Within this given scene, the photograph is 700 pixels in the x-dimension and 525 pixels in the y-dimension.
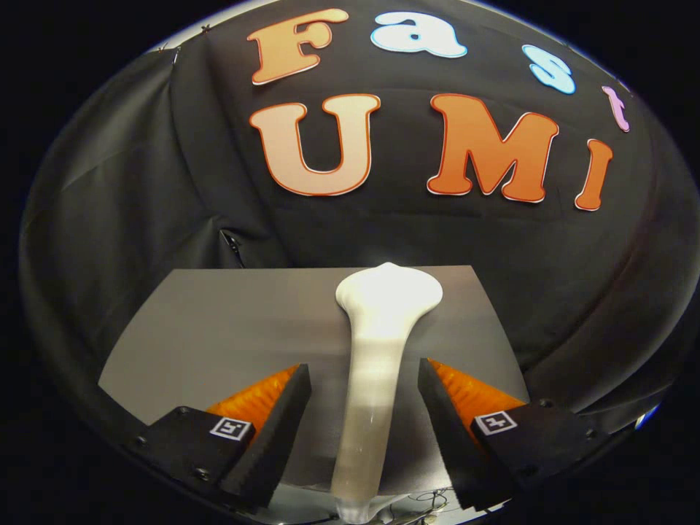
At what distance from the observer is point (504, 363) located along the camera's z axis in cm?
17.8

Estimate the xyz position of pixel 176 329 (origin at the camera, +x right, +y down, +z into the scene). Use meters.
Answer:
(-0.224, 0.094, 0.235)

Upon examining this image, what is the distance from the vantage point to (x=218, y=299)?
28.0 cm

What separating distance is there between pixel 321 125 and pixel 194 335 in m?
0.580

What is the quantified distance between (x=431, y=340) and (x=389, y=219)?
0.502 metres

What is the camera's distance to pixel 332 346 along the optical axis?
0.211 m

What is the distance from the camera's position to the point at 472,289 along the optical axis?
0.883 ft

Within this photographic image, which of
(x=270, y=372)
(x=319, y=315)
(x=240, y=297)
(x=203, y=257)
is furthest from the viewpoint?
(x=203, y=257)

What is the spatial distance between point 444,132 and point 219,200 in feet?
2.376

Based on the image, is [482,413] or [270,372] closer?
[482,413]

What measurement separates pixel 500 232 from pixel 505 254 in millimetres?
99

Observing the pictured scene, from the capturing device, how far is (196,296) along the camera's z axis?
287mm

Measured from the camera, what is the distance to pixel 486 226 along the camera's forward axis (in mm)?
608

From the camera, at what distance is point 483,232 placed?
24.47 inches

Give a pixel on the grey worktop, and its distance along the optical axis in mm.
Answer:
[211,321], 248 mm

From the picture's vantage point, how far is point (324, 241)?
75.4 centimetres

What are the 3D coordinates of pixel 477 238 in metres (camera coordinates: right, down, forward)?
(0.381, -0.085, 0.639)

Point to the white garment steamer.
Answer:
(375, 379)

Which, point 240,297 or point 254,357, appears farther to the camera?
point 240,297
